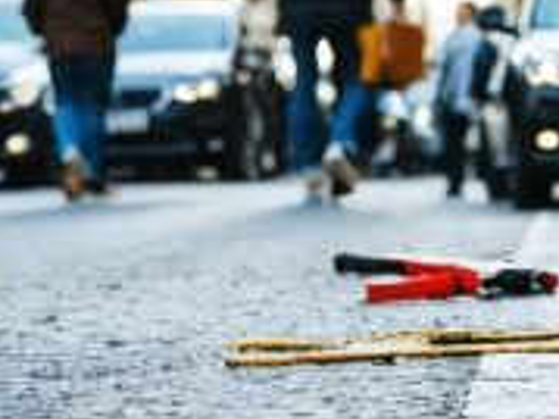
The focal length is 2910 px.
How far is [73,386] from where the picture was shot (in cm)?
414

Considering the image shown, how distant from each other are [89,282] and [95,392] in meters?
2.55

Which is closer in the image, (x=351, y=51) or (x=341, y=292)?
(x=341, y=292)

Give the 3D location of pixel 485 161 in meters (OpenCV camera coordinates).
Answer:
(1.24, -0.29, 17.44)

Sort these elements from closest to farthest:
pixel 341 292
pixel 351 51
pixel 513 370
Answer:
pixel 513 370, pixel 341 292, pixel 351 51

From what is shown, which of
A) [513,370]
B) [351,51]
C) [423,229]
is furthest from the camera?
[351,51]

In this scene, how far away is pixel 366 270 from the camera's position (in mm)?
6506

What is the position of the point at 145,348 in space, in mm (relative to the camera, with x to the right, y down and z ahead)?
(-216, 224, 4708)

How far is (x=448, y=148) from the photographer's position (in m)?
19.2

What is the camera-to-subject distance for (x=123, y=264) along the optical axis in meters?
7.49

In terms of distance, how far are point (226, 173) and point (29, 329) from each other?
18.5m

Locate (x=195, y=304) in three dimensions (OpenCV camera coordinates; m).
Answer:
(-0.17, 0.19, 5.74)

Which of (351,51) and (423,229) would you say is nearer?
(423,229)

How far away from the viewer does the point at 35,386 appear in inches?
163

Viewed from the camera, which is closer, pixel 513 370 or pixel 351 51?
pixel 513 370

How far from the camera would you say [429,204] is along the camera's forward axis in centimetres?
1536

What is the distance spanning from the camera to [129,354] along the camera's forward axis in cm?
460

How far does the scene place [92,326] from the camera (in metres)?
5.19

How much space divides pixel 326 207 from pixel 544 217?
1.69m

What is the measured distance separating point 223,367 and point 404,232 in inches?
230

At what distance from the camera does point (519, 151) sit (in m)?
14.3

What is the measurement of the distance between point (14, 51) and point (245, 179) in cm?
273

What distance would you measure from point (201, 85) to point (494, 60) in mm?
4326
